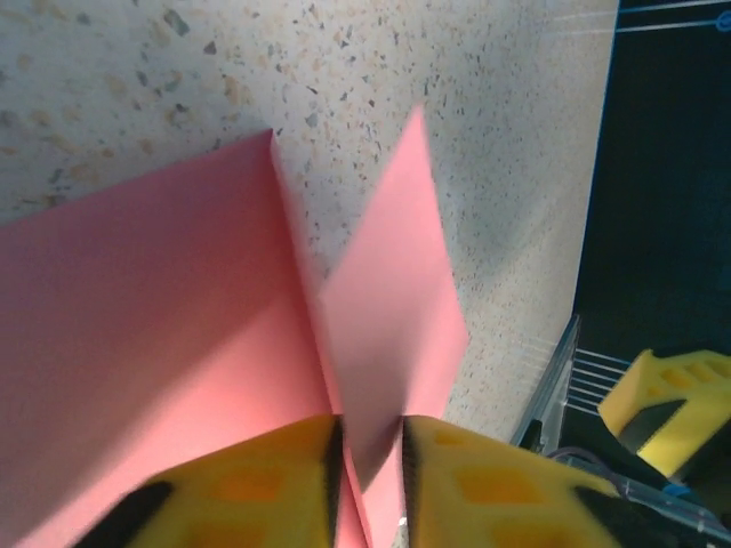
<question>Between the spot at pixel (519, 198) and the spot at pixel (281, 461), which is further from where the shot was taken?</question>
<answer>the spot at pixel (519, 198)</answer>
<question>What is the depth value of the spot at pixel (110, 130)?</question>
<answer>0.074 m</answer>
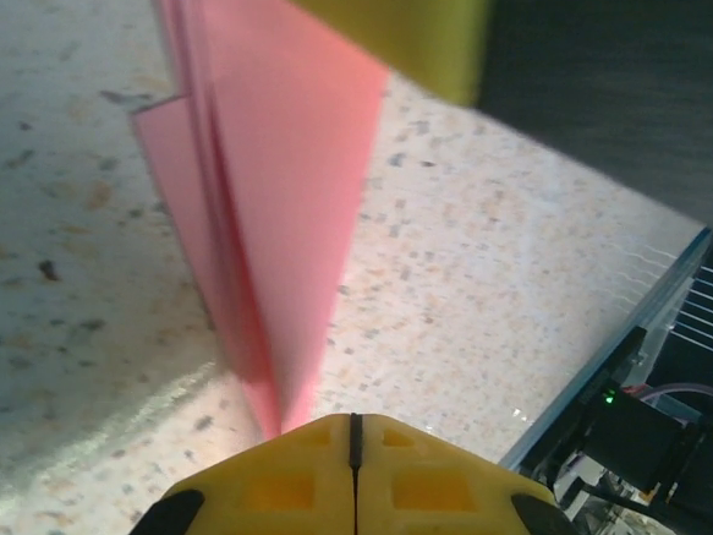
<question>Between the spot at pixel (472, 365) and the spot at pixel (308, 102), which is further from where the shot was taken?</question>
<answer>the spot at pixel (472, 365)</answer>
<question>What is the depth value of the spot at pixel (708, 303)?</question>
<answer>0.604 m</answer>
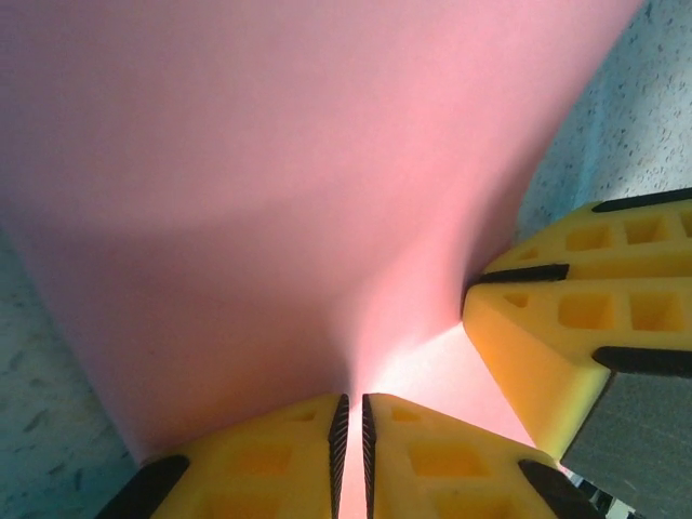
<question>What is the depth value of the spot at pixel (101, 63)?</question>
<answer>0.043 m</answer>
